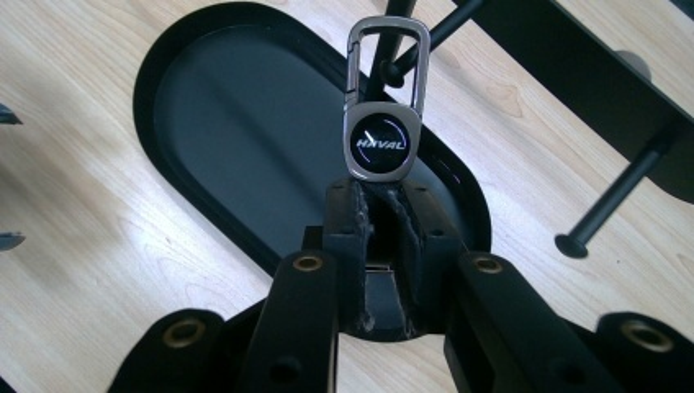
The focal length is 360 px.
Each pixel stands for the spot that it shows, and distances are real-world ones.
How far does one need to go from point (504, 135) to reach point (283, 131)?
183 millimetres

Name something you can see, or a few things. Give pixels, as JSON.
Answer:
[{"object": "metal keychain", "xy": [385, 143]}]

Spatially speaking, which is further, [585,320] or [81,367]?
[585,320]

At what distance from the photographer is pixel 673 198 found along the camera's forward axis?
0.980ft

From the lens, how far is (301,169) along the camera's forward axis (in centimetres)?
28.5

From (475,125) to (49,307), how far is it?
36.4 centimetres

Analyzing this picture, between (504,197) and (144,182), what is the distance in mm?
290

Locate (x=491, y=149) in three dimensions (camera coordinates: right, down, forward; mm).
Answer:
(121, -39, 295)

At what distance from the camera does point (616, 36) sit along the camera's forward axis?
1.023ft

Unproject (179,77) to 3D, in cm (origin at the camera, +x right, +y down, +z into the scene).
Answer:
(-13.5, -9.6, 28.7)

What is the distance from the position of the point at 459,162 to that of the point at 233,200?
0.18 m

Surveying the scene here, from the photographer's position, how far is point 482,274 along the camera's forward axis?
0.07m

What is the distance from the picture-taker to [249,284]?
0.907 ft

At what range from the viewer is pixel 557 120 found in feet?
0.99

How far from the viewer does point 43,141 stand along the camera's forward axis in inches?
11.01

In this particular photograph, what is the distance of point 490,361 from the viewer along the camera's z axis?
2.24 inches

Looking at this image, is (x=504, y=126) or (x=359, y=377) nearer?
(x=359, y=377)
